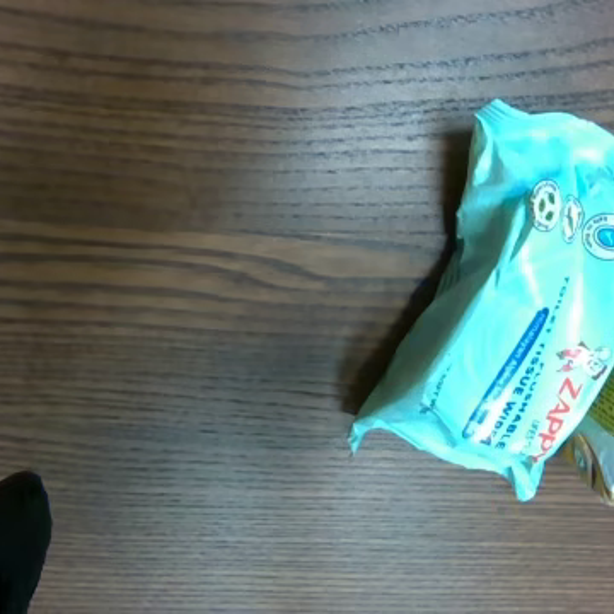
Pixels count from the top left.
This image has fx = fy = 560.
At what distance from the camera does the teal packet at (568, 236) appear?
1. 0.16 meters
2. 0.25 meters
3. 0.39 meters
Answer: 1.
What translation, sideways and vertical only, points the jaws at the teal packet?
1. right: 0.07 meters, then up: 0.02 meters
2. right: 0.07 meters, then down: 0.02 meters
3. left: 0.07 meters, then down: 0.02 meters
4. left: 0.07 meters, then up: 0.02 meters
Answer: 1.
